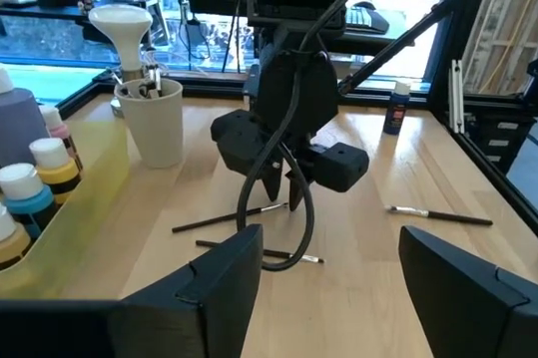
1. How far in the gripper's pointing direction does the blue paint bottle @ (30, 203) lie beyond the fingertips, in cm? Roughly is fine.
16
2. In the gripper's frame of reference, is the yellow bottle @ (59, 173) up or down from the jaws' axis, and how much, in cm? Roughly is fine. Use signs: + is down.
4
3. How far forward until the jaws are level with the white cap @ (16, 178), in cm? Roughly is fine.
15
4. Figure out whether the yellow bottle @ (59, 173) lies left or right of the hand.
left
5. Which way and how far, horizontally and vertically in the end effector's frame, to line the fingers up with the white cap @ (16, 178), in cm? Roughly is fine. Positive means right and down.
(-25, 3)
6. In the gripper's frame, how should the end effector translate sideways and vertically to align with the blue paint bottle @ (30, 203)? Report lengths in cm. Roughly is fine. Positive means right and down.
(-25, 6)
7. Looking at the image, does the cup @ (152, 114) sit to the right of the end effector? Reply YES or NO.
NO.
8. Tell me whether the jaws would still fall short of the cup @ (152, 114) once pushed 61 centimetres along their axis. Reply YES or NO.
NO.
